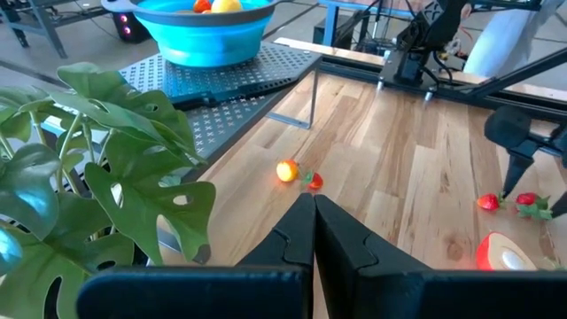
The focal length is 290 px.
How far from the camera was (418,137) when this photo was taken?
52.2 cm

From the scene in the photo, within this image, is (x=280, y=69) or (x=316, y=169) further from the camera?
(x=316, y=169)

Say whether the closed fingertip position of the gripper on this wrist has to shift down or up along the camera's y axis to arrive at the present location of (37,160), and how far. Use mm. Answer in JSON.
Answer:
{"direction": "up", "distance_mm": 20}

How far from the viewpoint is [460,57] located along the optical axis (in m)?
2.790

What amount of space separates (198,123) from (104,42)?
11.409ft

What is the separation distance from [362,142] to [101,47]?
334.1 centimetres

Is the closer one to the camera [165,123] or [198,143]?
[165,123]

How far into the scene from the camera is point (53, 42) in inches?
104.87

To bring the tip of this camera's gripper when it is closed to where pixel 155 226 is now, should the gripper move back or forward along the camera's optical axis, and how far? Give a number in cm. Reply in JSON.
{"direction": "forward", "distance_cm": 5.4}

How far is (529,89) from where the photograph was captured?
2.160 ft

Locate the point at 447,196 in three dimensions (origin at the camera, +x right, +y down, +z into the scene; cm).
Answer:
(23.5, 5.0, 41.2)

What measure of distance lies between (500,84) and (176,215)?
0.670 metres

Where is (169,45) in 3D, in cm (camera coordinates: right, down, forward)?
(-14.7, -14.8, 36.3)

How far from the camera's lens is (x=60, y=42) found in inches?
115.52

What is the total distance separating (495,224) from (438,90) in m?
0.355

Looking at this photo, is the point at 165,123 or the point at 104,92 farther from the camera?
the point at 165,123

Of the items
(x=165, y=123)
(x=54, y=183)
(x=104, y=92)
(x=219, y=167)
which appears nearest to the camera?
(x=54, y=183)

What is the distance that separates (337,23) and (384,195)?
159.6cm

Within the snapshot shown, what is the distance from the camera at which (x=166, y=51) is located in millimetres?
377

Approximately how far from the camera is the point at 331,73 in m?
0.715

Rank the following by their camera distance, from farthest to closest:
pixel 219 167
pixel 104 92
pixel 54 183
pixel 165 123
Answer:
pixel 219 167, pixel 165 123, pixel 104 92, pixel 54 183

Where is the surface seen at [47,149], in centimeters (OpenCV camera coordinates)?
(-11.8, -0.6, 14.1)

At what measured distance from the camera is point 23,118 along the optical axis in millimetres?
219

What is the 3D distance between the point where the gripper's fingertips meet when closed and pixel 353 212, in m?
0.292

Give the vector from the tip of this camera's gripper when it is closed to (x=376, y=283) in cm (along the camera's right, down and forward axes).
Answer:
(0.6, 0.2, -6.0)

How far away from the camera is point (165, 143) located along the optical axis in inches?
6.90

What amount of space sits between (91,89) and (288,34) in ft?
10.951
